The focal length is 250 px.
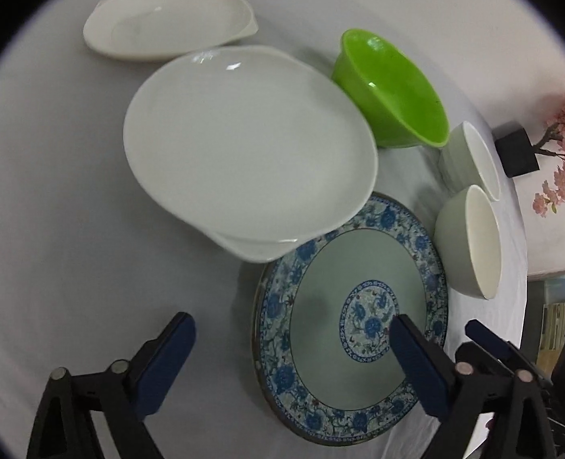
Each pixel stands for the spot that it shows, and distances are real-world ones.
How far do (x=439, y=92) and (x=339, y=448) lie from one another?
0.499 metres

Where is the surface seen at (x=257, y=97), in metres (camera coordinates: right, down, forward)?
(-0.018, -0.093, 0.157)

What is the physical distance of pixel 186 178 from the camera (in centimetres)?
12.5

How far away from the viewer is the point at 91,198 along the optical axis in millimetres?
102

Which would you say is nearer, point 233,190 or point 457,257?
point 233,190

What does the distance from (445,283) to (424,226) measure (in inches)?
2.27

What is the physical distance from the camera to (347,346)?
0.146m

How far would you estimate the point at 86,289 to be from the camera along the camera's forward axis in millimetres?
93

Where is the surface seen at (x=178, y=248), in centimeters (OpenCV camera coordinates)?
(-5.3, 0.9, 11.8)

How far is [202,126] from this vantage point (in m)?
0.137

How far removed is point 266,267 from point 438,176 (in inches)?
9.00

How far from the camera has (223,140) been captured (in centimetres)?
14.1

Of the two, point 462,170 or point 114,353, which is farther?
point 462,170

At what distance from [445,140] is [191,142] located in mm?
197

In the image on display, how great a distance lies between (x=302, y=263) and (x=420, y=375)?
0.295 feet

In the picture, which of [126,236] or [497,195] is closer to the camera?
[126,236]

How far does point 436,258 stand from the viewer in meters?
0.192

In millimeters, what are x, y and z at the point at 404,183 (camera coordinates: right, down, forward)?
(110, -43, 204)

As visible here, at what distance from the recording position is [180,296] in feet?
0.372

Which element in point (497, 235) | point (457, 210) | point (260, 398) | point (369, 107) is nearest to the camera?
point (260, 398)

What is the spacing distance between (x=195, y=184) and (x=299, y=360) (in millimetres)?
116

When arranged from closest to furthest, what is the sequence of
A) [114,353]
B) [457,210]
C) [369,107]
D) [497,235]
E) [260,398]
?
[114,353]
[260,398]
[369,107]
[457,210]
[497,235]

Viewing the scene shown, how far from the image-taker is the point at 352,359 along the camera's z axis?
0.145 metres
